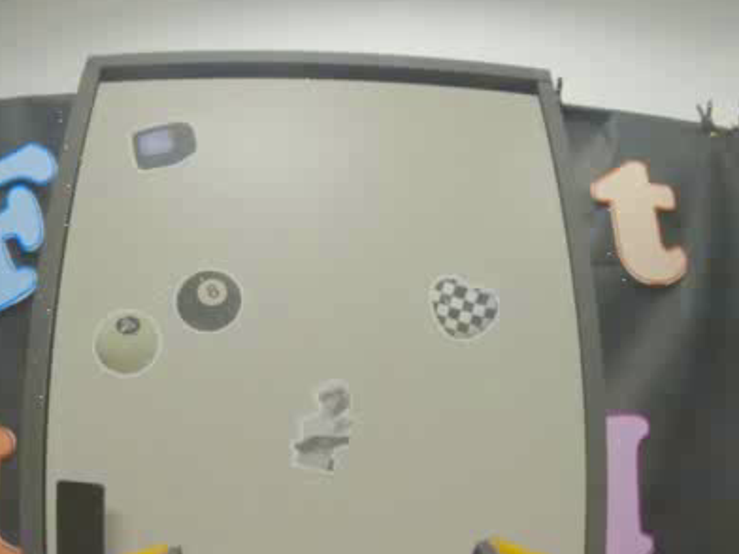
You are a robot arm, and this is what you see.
### Estimate depth: pixel (393,21).
a: 59.2 inches
b: 36.0 inches
a

### Find the distance between the shoe cabinet located at (319,473) and the camera.
a: 10.3 inches
b: 7.3 inches
c: 14.6 inches
c

### So which is further, pixel (108,360) or pixel (525,164)?
a: pixel (525,164)
b: pixel (108,360)
a

### Could you estimate how far pixel (738,74) is from the camera?
a: 59.5 inches
b: 33.9 inches
a

### Tell me which of pixel (129,155) and pixel (272,447) is more distant from the lens.
a: pixel (272,447)
b: pixel (129,155)
b

### Is the gap between the camera and pixel (193,330) smaller than 9.3 inches?
a: Yes
b: No
b

